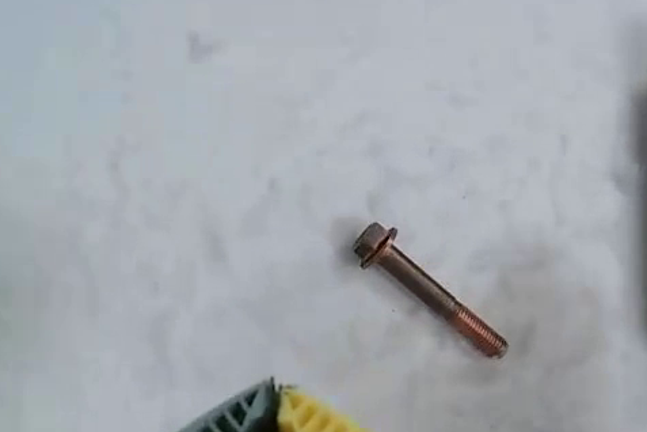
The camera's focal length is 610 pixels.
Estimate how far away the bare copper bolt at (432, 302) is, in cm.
25.8
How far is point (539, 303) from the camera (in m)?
0.263
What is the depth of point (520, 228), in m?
0.268
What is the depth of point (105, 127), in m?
0.246
